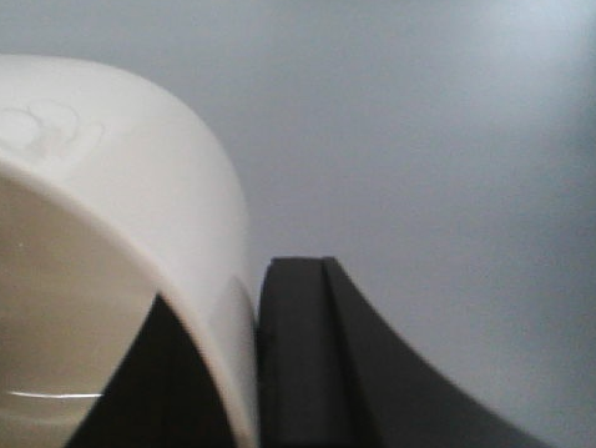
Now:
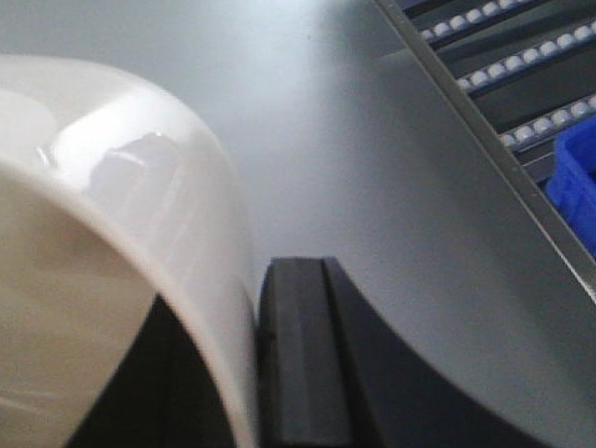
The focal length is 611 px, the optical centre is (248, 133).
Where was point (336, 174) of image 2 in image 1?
[427, 131]
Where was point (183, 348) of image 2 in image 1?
on the gripper
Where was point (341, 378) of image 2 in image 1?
on the gripper
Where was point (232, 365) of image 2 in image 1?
on the gripper
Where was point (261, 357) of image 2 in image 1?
on the gripper
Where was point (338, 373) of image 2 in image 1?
on the gripper
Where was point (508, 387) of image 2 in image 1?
[570, 362]
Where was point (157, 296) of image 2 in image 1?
on the gripper
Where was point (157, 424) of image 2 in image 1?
on the gripper
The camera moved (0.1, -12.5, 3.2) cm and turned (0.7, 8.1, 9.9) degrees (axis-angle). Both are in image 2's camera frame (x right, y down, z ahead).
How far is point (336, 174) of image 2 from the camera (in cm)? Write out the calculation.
Match in image 1: (427, 131)
Lens distortion: small
Without the rotation = (427, 131) rotated by (-0.7, -8.1, -9.9) degrees = (334, 116)
Shift in y = 116 − 174 = -58 px
Pixels from centre = 116 − 133 = -17 px
Depth = (focal length × move down − pixels from centre × move ahead) ÷ shift = (611 × (-12.5) − (-17) × 3.2) ÷ (-58) = (-7637.5 − (-54.4)) ÷ (-58) = -7583.1 ÷ (-58) = 130.7 cm
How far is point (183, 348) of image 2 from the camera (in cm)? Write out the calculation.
Match in image 1: it moves with the camera, so can't triangulate
Depth by eye ≈ 8.6 cm
